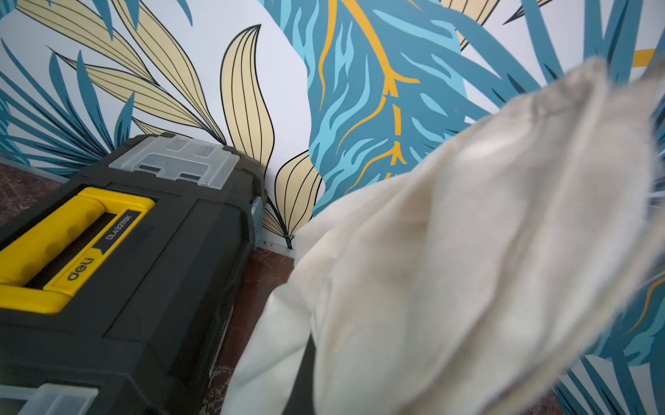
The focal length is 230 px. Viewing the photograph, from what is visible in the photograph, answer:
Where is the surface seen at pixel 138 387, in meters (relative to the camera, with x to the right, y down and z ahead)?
(-0.120, 0.109, 0.148)

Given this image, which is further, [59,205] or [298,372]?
[59,205]

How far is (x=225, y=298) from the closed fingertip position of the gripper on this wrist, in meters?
0.218

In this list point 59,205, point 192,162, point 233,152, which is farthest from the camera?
point 233,152

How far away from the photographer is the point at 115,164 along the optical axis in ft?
0.922

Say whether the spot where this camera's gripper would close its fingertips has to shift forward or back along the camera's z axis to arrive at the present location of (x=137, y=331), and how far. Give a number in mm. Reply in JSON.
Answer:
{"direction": "forward", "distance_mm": 71}

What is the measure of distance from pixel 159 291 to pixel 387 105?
320mm

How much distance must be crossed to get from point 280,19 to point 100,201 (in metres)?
0.279

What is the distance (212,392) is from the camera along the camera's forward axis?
0.292 metres

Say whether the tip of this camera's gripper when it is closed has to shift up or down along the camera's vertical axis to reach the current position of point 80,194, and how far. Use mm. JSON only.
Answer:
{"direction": "up", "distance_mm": 60}

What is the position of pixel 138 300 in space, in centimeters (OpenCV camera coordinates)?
(-14.6, 7.0, 18.1)

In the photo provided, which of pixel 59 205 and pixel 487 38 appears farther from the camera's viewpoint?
pixel 487 38

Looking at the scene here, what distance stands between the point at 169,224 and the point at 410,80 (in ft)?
1.056

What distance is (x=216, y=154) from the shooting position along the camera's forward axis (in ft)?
1.112

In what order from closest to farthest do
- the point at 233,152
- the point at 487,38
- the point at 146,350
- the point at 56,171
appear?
the point at 146,350 → the point at 487,38 → the point at 233,152 → the point at 56,171

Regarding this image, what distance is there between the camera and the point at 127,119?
1.313 ft

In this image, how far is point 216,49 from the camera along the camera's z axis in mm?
318

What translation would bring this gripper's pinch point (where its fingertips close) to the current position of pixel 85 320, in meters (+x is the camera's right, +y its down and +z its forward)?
(-0.170, 0.026, 0.069)

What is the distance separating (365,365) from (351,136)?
318 mm

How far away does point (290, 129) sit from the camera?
1.188ft

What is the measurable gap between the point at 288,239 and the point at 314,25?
35.1 cm

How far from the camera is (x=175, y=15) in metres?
0.304

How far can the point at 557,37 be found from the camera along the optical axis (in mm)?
255

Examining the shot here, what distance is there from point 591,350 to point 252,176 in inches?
24.82

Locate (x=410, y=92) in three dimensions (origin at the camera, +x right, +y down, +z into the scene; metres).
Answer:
(0.111, -0.137, 0.307)

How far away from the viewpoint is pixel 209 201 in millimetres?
273

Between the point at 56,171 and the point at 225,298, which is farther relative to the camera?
the point at 56,171
